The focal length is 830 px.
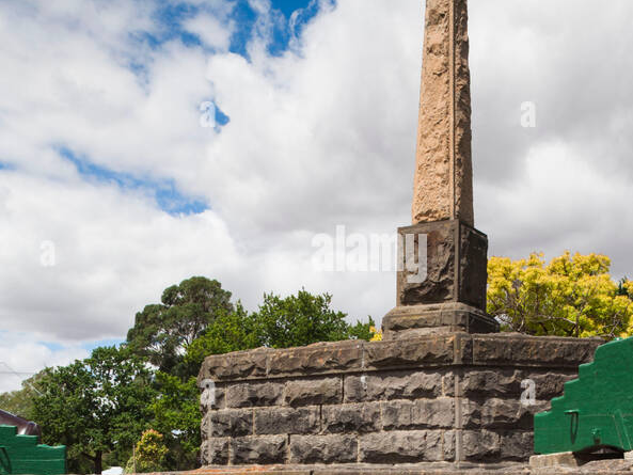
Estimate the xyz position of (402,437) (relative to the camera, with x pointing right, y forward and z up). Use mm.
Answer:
(759, 7121, -1750)

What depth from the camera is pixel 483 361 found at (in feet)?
22.9

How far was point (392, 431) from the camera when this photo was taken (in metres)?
7.21

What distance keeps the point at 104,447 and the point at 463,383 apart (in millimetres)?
30046

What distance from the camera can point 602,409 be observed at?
5.14 meters

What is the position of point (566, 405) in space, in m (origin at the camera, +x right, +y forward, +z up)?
(1.70, 5.48, -1.14)

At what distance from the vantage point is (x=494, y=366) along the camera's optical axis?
700 cm

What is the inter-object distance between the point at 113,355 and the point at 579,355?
30.7m

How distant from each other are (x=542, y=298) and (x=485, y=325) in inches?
847

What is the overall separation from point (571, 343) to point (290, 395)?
8.78 ft

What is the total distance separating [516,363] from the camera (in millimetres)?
7022

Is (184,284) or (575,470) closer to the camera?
(575,470)

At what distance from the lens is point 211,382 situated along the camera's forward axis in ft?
27.9

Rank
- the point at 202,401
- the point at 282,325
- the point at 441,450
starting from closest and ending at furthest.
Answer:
the point at 441,450 → the point at 202,401 → the point at 282,325

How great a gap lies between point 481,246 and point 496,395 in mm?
1872

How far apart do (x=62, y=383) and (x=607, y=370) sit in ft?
108

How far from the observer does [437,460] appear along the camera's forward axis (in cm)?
687

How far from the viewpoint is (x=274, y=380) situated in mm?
8096

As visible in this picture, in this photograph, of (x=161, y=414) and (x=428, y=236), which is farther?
(x=161, y=414)

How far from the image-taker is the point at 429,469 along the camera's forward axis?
4093 millimetres

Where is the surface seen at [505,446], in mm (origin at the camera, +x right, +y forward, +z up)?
(1623, 6923, -1797)

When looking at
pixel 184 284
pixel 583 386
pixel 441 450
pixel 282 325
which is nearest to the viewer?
pixel 583 386
